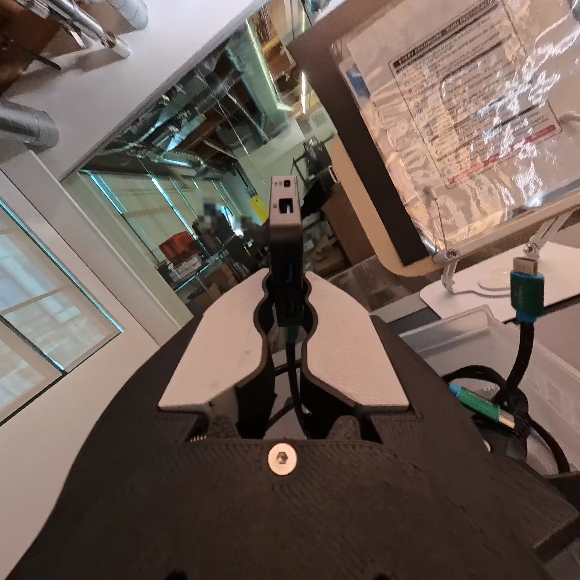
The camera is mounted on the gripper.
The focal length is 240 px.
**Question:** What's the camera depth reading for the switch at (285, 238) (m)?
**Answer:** 0.10

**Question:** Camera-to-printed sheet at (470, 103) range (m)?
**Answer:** 0.30

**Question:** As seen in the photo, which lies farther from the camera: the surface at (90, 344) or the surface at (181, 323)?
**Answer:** surface at (181, 323)

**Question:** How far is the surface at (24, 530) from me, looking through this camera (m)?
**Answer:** 1.57

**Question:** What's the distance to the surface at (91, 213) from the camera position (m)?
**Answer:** 2.82

